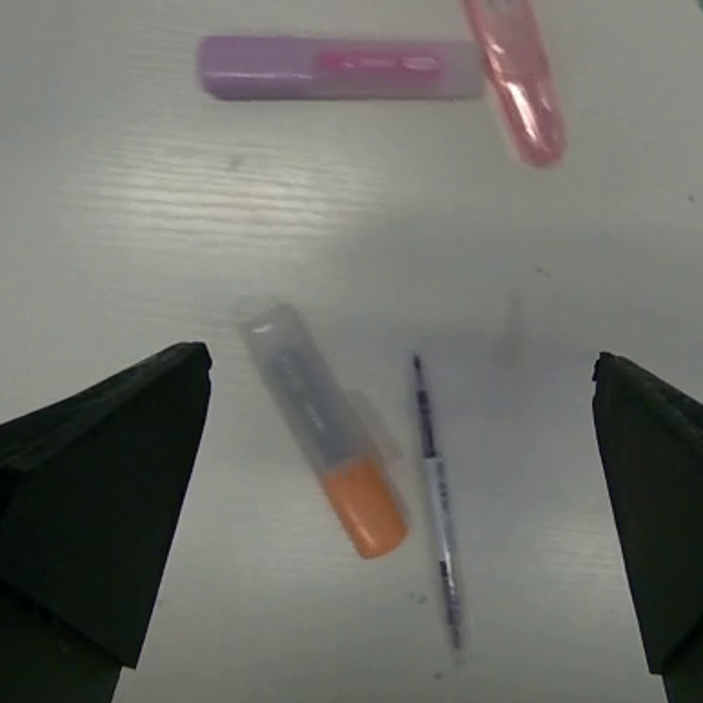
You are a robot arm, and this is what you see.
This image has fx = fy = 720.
the orange-capped marker breadth - 0.028 m
3D distance between the lilac highlighter near (338, 68) and the slim pen near (433, 500) - 0.194 m
width across the lilac highlighter - 0.024 m
the orange-capped marker end-to-end length - 0.118 m
est. length of the lilac highlighter - 0.117 m
